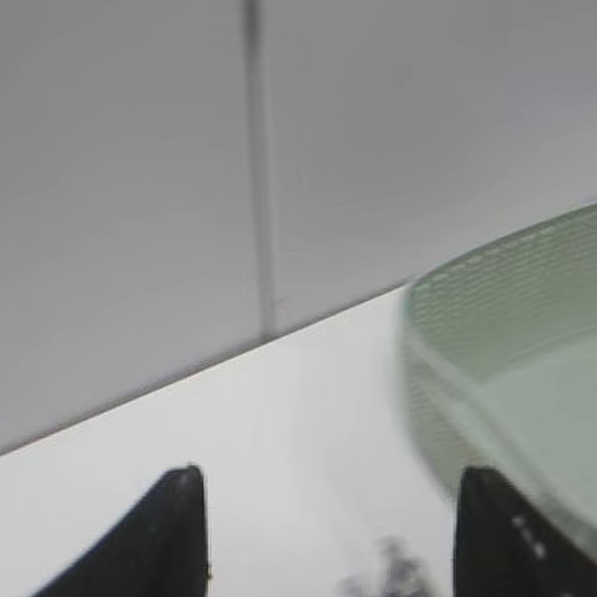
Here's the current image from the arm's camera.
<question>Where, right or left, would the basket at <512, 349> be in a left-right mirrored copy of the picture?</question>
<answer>left</answer>
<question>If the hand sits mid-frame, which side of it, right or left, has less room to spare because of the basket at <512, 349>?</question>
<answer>right</answer>
